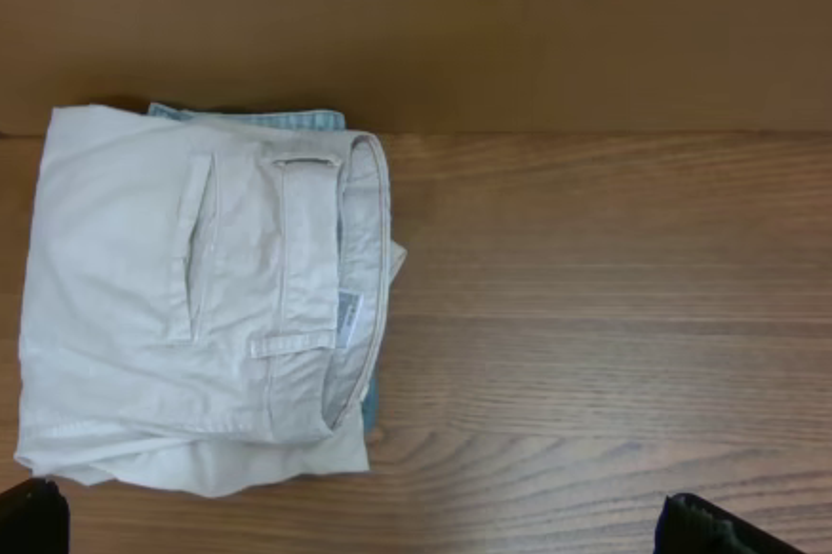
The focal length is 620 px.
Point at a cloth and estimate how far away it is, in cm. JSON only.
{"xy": [197, 360], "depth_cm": 39.9}
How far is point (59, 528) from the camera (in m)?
0.094
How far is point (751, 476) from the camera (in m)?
0.431
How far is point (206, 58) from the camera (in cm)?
43.9
